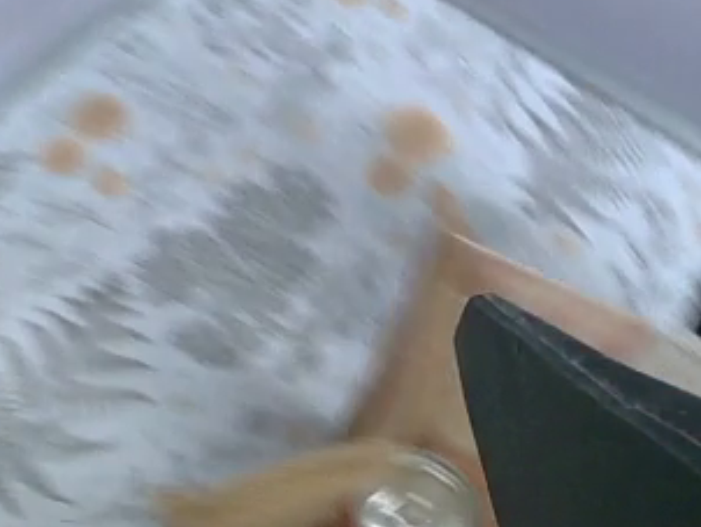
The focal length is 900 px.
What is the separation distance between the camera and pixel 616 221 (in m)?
0.635

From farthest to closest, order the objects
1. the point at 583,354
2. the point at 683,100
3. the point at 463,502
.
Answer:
the point at 683,100
the point at 463,502
the point at 583,354

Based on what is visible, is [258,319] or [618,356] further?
[258,319]

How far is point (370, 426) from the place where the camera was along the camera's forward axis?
1.406ft

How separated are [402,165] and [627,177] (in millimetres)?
157

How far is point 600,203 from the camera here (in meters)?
0.641

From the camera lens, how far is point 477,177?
0.635m

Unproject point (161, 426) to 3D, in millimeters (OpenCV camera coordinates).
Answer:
(-110, 94, 518)

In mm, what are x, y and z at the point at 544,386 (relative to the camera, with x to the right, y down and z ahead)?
(24, 15, 119)

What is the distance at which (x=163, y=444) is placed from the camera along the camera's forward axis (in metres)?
0.514

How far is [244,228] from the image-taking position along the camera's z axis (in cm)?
58.8

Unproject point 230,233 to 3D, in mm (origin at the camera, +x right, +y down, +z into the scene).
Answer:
(-78, -20, 585)

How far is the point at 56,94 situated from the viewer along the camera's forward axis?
616 millimetres

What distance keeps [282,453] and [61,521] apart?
0.128 m

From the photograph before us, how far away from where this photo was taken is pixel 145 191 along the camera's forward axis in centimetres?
58.9

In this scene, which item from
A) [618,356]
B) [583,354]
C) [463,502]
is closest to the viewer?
[583,354]

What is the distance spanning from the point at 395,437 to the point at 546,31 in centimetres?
40.8

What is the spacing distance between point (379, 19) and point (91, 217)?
27.4 centimetres

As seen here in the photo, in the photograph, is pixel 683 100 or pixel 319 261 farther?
pixel 683 100

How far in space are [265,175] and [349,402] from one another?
0.542ft

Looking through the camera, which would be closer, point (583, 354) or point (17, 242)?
point (583, 354)

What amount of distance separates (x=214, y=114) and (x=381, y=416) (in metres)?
0.292

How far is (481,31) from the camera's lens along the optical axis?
27.61 inches
